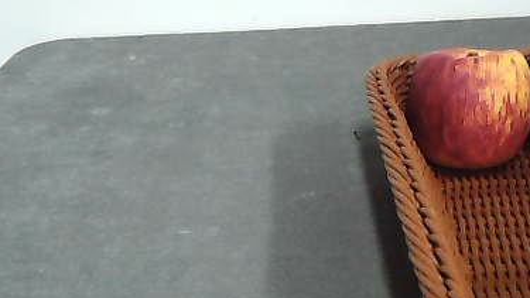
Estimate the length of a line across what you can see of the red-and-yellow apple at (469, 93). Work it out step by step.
True span ≈ 6.7 cm
Edges: (469, 48), (469, 167)
Apparent span = 167 - 48 = 119 px
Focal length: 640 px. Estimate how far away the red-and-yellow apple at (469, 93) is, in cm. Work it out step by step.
Distance = focal length * true span / apparent span = 640 * 6.7 / 119 = 36.0 cm
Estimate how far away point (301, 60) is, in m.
0.626
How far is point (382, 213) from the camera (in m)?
0.378
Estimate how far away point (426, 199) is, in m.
0.276
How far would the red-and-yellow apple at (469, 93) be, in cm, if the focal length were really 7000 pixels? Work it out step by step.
Distance = focal length * true span / apparent span = 7000 * 6.7 / 119 = 394.1 cm
